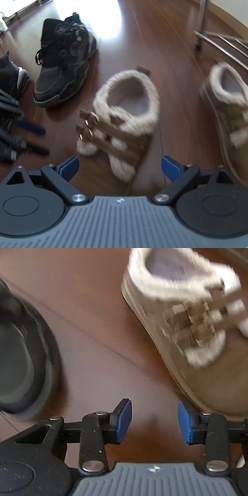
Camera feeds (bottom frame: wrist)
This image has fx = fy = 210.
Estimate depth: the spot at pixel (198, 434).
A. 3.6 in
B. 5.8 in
A. 3.6 in
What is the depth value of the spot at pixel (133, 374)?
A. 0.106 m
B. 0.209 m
B. 0.209 m
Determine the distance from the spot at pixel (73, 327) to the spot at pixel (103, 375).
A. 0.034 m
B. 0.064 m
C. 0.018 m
B. 0.064 m
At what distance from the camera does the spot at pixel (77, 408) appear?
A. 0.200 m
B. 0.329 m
A. 0.200 m
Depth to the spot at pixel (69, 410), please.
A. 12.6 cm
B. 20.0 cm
B. 20.0 cm
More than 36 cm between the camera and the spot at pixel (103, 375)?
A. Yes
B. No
B. No
